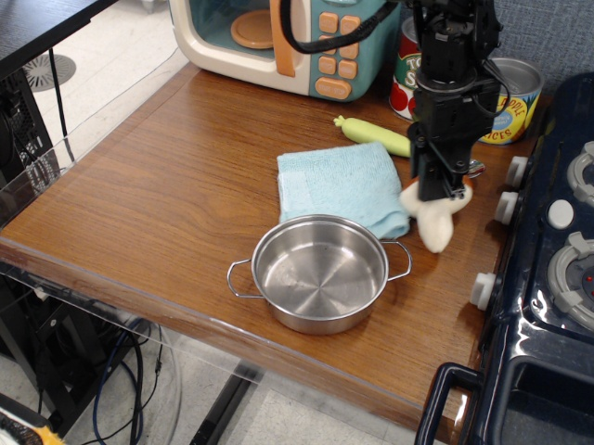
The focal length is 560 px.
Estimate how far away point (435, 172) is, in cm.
40.9
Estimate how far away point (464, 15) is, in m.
0.360
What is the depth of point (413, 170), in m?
0.454
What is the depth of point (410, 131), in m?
0.437
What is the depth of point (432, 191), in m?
0.435
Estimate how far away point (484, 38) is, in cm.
34.9
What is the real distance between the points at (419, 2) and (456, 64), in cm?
4.5
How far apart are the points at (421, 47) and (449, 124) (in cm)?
5.6
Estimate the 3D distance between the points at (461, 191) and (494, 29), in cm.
10.7
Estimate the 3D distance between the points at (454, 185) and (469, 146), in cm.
2.9
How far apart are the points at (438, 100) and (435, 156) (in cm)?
4.7
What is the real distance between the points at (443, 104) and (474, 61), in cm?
3.4
